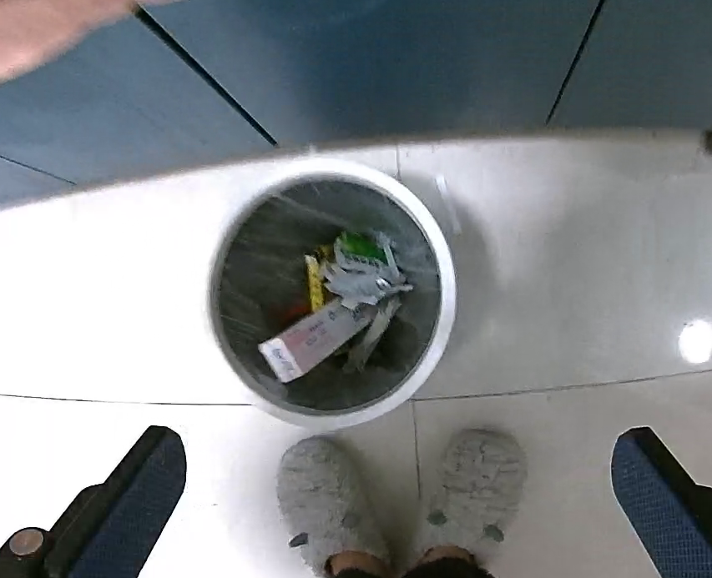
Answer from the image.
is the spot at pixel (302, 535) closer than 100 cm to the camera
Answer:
Yep.
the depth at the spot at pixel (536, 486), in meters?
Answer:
About 0.609 m.
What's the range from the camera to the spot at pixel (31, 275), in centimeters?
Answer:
About 74.9 cm.
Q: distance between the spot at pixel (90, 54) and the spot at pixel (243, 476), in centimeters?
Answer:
About 56.8 cm.
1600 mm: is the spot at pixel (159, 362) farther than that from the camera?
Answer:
Nope.
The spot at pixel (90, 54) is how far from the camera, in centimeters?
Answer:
About 30.6 cm.
